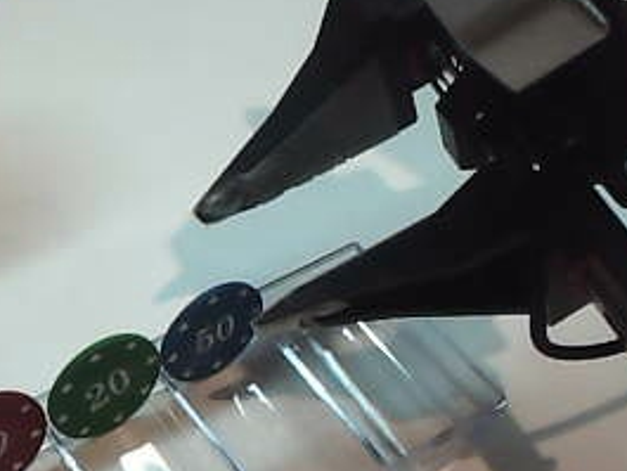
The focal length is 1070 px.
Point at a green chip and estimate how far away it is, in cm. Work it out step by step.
Position in the image: (110, 377)
Endpoints: (59, 430), (147, 342)
Size in the image = sqrt((147 - 59)^2 + (430 - 342)^2) = 124 px
True size: about 3.7 cm
Distance = focal length * true size / size in the image = 1070 * 3.7 / 124 = 31.9 cm
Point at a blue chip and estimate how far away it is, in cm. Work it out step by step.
Position in the image: (209, 330)
Endpoints: (169, 375), (254, 289)
Size in the image = sqrt((254 - 169)^2 + (375 - 289)^2) = 121 px
True size: about 3.8 cm
Distance = focal length * true size / size in the image = 1070 * 3.8 / 121 = 33.6 cm
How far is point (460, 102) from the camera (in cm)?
29.6
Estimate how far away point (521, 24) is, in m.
0.21
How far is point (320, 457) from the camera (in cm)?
33.8
